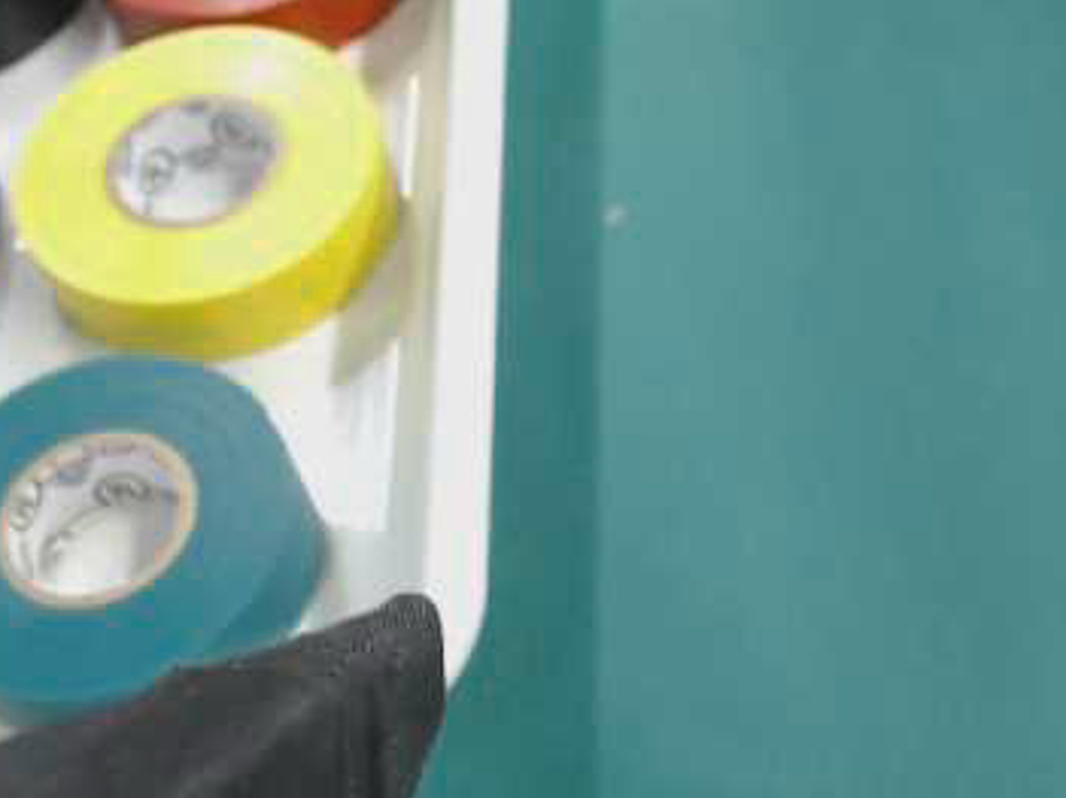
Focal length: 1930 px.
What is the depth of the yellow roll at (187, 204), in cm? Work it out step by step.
True size ≈ 7.2 cm
Opposite edges: (49, 274), (372, 112)
Size in the image = √((372 - 49)² + (274 - 112)²) = 361 px
Depth = focal length × true size / size in the image = 1930 × 7.2 / 361 = 38.5 cm
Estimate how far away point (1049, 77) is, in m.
0.41
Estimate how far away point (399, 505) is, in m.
0.36
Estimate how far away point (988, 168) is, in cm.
39.8
